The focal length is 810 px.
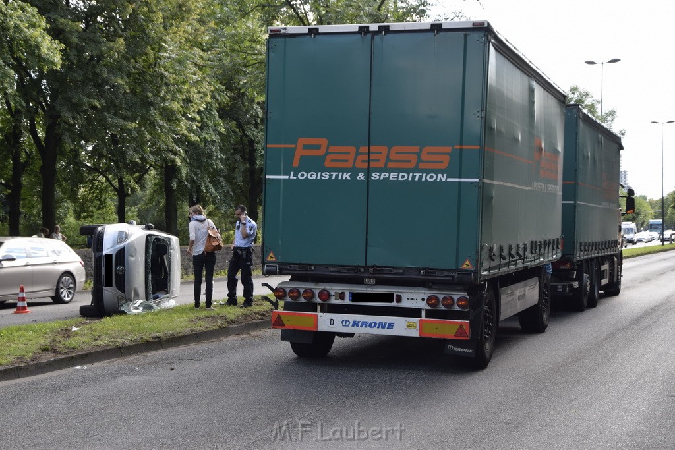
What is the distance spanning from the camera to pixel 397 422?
249 inches

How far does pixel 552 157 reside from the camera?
1173 cm

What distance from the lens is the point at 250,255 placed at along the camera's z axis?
530 inches

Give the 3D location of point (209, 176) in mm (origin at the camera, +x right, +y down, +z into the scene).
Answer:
(-5516, -2110, 35062)

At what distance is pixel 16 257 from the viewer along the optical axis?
623 inches

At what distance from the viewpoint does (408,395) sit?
7.41 metres

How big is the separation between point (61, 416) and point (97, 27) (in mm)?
19823

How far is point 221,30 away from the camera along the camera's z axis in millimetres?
19016

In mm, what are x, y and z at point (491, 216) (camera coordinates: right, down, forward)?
(1599, -89, 8422)

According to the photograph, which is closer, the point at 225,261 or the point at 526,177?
the point at 526,177

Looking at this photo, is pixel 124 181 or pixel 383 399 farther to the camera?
pixel 124 181

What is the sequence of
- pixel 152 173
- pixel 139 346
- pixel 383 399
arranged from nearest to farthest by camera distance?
pixel 383 399 < pixel 139 346 < pixel 152 173

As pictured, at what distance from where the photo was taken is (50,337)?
9.75 metres

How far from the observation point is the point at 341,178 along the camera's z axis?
845cm

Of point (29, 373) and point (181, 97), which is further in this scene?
point (181, 97)

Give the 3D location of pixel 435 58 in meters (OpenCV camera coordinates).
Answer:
(0.98, -1.67, 8.12)

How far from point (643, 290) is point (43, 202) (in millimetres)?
18206

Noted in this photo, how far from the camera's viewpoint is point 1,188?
3612cm

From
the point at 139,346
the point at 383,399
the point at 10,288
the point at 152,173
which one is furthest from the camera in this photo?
the point at 152,173

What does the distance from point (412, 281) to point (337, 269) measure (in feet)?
2.61

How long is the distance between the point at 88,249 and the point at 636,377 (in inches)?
728

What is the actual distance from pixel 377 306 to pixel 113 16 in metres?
19.0

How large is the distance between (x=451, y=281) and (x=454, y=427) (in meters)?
2.19
